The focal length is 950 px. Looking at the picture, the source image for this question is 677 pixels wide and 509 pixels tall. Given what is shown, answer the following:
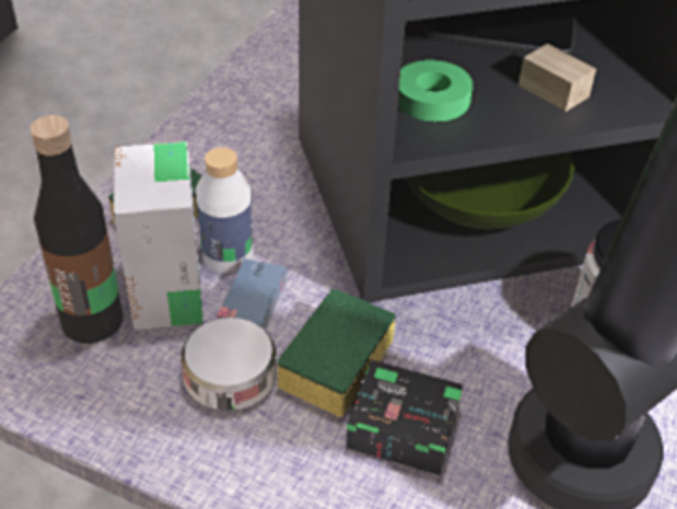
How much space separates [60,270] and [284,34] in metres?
0.585

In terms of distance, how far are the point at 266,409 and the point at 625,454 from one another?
0.300 metres

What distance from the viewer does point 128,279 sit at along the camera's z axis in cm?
85.0

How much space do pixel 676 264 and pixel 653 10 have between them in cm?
39.5

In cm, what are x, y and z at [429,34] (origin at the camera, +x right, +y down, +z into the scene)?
(9.1, -22.0, 95.4)

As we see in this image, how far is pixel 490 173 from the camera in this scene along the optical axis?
104.7cm

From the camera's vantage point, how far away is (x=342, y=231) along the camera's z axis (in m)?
0.971

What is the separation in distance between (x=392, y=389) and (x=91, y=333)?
0.935 feet

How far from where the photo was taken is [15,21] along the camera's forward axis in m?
2.553

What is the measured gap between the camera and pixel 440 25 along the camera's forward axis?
96.4 centimetres

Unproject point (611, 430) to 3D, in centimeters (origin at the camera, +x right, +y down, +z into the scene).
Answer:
(19.2, 12.4, 68.6)

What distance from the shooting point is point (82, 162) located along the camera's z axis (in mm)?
2171

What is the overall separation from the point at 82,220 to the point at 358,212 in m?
0.255

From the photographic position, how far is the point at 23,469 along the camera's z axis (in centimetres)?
158.7

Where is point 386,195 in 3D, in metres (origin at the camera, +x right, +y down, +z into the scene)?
(0.042, -0.052, 0.839)

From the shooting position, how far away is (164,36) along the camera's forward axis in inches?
101.08

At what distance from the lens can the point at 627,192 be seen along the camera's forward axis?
3.292ft
